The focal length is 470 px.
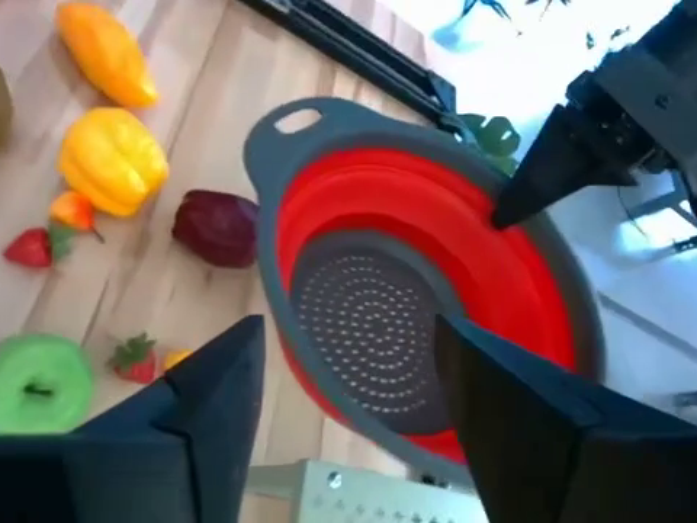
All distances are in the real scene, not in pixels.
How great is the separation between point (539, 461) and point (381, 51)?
706mm

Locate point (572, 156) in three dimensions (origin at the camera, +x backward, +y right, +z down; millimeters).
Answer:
(-271, 124, -59)

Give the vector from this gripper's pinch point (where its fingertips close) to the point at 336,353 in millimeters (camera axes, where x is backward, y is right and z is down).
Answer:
(-141, -10, 31)

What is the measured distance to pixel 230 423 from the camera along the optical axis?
0.077m

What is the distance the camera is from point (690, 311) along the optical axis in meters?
3.101

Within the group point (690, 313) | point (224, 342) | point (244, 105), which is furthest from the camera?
point (690, 313)

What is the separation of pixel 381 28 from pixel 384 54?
0.081 m

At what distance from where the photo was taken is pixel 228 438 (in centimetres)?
7.7

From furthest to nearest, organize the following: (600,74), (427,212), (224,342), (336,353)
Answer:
(427,212), (336,353), (600,74), (224,342)

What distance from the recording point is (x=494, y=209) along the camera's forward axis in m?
0.303

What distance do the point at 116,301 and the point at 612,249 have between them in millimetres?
2979

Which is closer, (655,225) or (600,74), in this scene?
(600,74)

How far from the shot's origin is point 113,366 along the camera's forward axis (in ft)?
1.185

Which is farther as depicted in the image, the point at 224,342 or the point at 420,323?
the point at 420,323

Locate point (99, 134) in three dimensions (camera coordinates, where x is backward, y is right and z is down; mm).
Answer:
(-355, -195, -99)

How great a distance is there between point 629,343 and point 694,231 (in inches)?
60.52

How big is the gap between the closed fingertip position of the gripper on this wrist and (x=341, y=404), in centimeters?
7.6

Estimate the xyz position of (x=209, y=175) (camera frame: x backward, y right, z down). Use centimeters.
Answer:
(-47.8, -14.3, -8.9)

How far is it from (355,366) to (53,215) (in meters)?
0.275

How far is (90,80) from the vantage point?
0.425 m

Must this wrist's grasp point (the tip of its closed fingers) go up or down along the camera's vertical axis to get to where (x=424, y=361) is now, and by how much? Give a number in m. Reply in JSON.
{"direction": "down", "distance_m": 0.038}

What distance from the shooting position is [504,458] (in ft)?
0.257

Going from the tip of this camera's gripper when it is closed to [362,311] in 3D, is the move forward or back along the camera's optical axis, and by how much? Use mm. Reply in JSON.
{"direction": "forward", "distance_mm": 161}

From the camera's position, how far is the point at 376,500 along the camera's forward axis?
1.030ft

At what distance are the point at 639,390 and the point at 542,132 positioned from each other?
2728 millimetres

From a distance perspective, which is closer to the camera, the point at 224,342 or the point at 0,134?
the point at 224,342

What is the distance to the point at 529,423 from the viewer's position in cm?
7.0
